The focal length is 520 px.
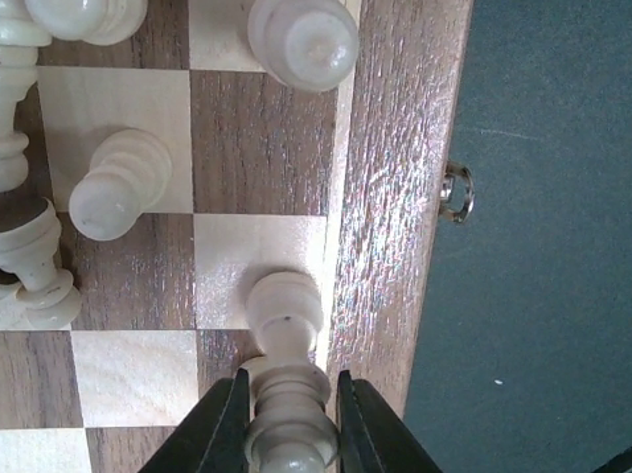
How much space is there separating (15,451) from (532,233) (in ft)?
0.511

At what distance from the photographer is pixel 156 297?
120 mm

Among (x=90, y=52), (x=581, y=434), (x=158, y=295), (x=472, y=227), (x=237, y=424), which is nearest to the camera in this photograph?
(x=237, y=424)

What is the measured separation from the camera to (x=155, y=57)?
0.321 feet

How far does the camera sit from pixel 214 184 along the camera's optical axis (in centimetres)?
11.1

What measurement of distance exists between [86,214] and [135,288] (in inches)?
1.58

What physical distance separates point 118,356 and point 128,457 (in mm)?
34

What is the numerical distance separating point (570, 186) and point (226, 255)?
9.9 centimetres

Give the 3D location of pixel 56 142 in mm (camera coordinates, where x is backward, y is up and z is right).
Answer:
(-102, 19, -53)

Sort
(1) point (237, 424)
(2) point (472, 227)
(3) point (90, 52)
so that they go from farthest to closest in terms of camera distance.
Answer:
(2) point (472, 227)
(3) point (90, 52)
(1) point (237, 424)

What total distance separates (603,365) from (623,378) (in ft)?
0.035

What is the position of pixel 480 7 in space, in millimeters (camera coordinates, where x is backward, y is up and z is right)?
(-125, 55, 40)

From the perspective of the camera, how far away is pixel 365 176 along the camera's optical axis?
4.51 inches

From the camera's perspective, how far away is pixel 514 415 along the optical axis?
0.608ft

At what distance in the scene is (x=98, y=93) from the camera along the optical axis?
3.91 inches

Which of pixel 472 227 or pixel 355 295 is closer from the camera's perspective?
pixel 355 295

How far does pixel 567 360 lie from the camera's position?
177 millimetres

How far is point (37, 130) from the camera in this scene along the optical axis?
0.101 m

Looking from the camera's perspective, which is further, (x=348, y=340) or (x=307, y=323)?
(x=348, y=340)

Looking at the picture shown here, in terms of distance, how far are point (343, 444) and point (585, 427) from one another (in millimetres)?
159

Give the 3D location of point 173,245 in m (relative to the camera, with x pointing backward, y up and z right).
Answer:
(-0.115, -0.002, -0.032)

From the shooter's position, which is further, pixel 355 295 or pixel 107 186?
pixel 355 295

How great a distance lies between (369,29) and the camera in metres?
0.101
